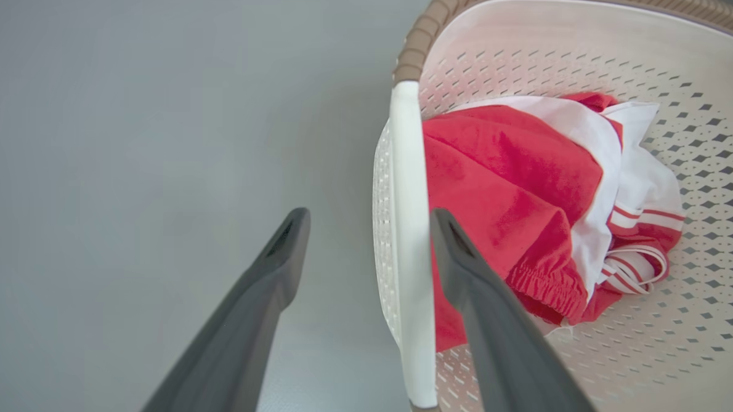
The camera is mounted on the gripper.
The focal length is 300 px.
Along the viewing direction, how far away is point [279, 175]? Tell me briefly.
Maybe 22.6cm.
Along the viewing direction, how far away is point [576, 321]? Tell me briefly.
Maybe 18.6cm.
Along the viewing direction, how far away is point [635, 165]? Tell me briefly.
Maybe 22.8cm.
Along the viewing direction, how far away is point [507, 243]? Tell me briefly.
Maybe 15.3cm.
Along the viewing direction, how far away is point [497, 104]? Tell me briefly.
Maybe 21.1cm.
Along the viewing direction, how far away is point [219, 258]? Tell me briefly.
Maybe 21.6cm.
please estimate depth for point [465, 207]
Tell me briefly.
Looks like 16.2cm.
